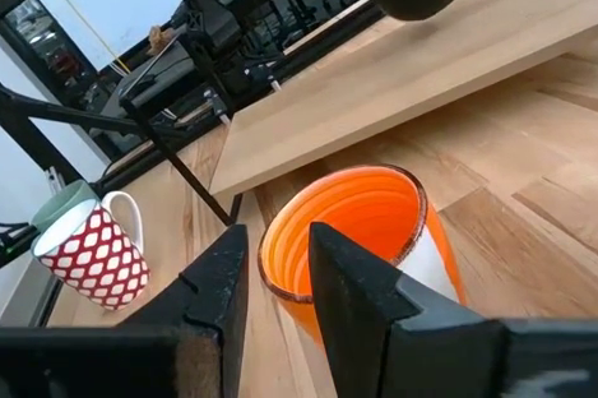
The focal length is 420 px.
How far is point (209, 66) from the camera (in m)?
0.708
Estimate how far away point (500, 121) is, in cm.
34.7
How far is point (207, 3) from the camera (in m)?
0.642
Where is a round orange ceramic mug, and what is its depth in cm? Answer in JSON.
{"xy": [366, 199], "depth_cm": 23.0}
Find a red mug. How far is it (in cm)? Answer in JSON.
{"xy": [86, 249], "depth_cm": 41.0}
